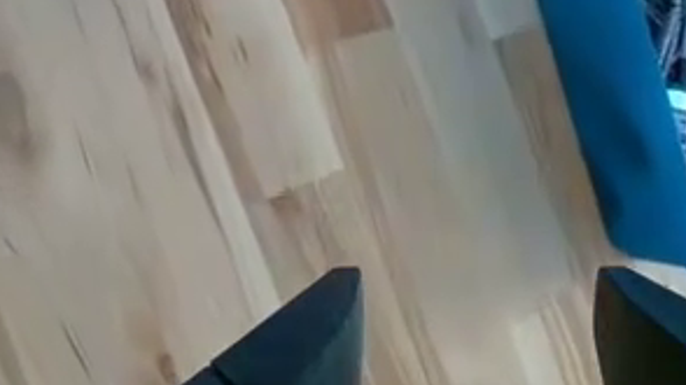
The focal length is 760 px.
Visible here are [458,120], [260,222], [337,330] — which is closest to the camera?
[337,330]

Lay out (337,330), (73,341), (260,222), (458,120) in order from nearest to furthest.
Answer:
(337,330) < (73,341) < (260,222) < (458,120)

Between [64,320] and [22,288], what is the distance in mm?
18

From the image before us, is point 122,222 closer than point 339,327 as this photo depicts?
No

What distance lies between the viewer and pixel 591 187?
35.2 centimetres

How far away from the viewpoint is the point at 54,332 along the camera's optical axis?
0.27 meters

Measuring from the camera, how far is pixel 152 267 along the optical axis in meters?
0.28

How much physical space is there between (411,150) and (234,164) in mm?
76

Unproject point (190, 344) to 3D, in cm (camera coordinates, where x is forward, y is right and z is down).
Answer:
(28.4, -5.4, 5.5)

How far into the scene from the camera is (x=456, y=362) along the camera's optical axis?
1.048ft

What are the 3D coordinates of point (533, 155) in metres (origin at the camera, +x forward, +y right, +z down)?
(0.343, 0.088, -0.017)

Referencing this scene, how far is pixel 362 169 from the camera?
1.027 feet

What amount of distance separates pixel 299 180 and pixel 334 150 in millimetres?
19

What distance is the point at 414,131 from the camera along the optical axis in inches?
12.71

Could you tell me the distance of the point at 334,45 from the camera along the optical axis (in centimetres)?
31.3

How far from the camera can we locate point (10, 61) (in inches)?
10.69

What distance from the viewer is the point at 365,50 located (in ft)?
1.04

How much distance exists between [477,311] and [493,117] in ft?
0.28

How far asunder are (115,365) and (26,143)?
82 mm

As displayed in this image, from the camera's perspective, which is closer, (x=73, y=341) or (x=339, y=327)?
(x=339, y=327)

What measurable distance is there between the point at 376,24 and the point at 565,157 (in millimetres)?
109

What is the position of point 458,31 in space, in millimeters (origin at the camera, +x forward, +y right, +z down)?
(335, 52, -72)
